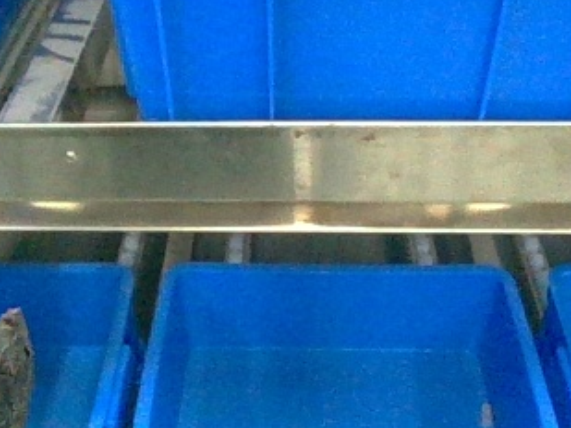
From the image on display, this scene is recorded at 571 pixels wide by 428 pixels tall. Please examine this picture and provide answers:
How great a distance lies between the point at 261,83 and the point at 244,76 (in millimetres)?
12

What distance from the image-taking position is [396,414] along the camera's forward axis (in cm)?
88.1

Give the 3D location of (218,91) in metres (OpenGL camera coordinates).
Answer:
(-0.042, 0.078, -0.464)

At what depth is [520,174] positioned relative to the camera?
422 millimetres

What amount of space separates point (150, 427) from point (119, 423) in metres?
0.05

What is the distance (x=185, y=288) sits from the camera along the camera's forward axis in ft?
2.86

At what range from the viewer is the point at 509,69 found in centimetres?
45.6

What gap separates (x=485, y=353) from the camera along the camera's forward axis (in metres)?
0.90

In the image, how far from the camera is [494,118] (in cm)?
47.8

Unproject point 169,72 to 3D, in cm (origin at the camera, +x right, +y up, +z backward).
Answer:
(-7.3, 8.8, -45.5)

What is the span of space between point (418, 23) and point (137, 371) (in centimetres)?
58.0

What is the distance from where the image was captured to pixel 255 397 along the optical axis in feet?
2.91

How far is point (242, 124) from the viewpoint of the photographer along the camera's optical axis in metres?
0.39

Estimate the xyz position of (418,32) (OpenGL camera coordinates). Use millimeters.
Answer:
(79, 108, -436)

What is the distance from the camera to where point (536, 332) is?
888mm

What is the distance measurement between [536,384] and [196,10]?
569 millimetres
